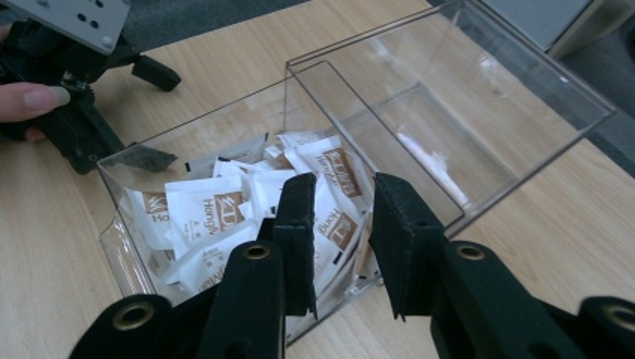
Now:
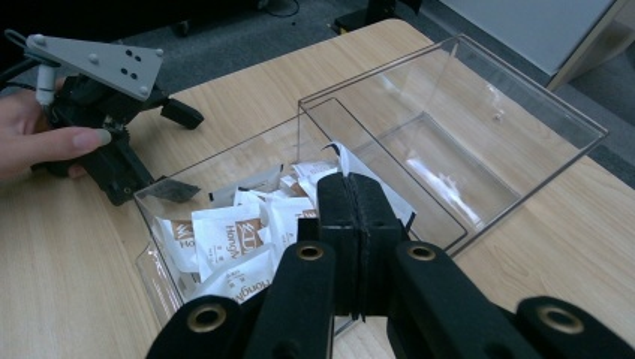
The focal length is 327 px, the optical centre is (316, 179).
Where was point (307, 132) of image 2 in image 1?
[295, 98]
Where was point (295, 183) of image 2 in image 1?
[281, 154]
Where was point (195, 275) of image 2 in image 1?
[169, 253]
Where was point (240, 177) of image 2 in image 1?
[221, 145]
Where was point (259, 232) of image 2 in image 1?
[240, 207]
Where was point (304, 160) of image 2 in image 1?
[291, 130]
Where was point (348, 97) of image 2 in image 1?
[339, 62]
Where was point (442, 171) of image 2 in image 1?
[435, 146]
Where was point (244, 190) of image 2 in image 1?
[225, 161]
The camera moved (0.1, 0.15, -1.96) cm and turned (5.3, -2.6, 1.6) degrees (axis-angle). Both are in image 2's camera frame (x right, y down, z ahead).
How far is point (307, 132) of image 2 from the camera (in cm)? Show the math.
Match in image 1: (295, 98)
Lens distortion: small
Without the rotation = (295, 98) rotated by (-5.3, 2.6, -1.6) degrees = (308, 130)
Parallax in y = 130 - 132 = -2 px, too small to triangulate
Depth ~ 27.5 cm
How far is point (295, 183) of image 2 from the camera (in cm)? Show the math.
Match in image 1: (281, 154)
Lens distortion: small
Without the rotation = (281, 154) rotated by (-5.3, 2.6, -1.6) degrees = (296, 185)
Parallax in y = 185 - 183 = 2 px, too small to triangulate
Depth ~ 28.4 cm
